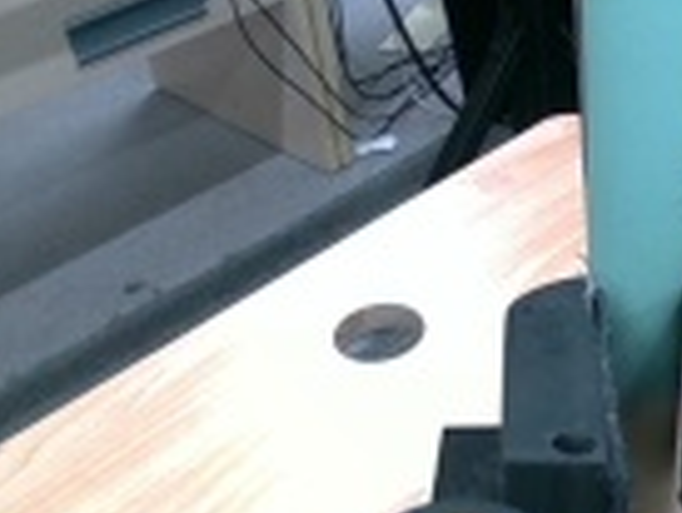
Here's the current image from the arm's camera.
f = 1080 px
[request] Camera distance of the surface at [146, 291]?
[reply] Approximately 170.3cm.
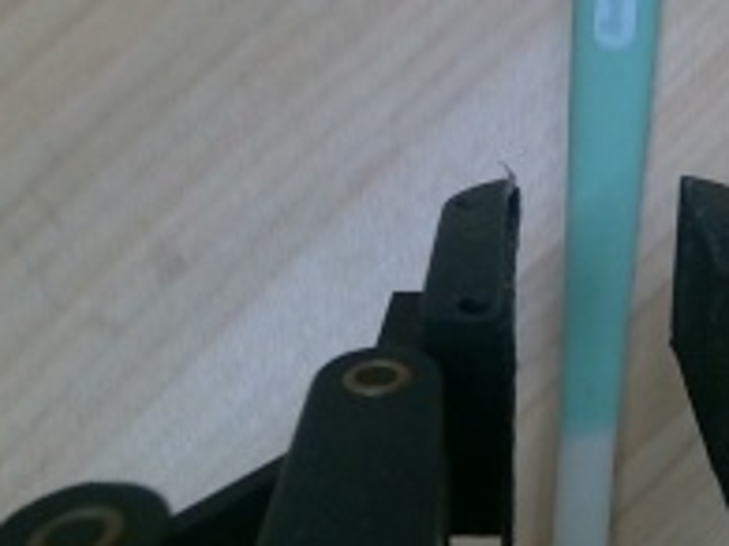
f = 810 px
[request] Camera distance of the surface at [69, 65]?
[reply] Approximately 16.6cm.
